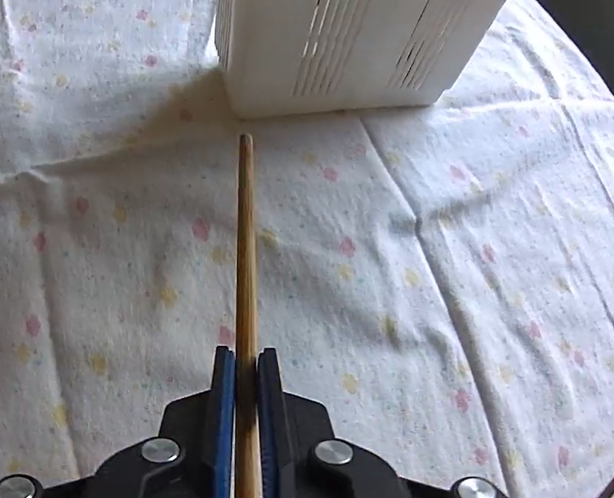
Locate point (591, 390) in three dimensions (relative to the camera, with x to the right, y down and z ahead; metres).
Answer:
(0.164, 0.078, 0.216)

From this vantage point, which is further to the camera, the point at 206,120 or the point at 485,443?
the point at 206,120

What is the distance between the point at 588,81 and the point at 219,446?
1.385 ft

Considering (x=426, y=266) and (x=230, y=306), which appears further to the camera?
(x=426, y=266)

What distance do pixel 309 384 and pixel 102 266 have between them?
0.337 ft

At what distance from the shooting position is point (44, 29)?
23.8 cm

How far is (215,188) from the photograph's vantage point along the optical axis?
0.21 meters

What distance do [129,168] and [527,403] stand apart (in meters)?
0.23

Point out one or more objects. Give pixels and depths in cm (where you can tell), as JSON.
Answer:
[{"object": "white dotted cloth", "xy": [66, 240], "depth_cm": 18.7}, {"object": "white slotted utensil basket", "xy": [359, 8], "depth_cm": 18.0}, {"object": "light wooden chopstick", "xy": [243, 285]}]

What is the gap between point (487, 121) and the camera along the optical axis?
0.909ft

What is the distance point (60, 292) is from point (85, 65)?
0.14 metres

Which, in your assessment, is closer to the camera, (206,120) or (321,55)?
(321,55)

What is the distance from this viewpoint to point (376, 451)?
0.593 ft

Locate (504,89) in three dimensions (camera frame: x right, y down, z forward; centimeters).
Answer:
(14.6, -11.4, 29.8)

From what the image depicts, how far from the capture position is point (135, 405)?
0.17m

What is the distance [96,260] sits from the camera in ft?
0.61

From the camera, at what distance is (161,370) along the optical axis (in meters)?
0.17

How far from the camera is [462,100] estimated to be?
11.05 inches
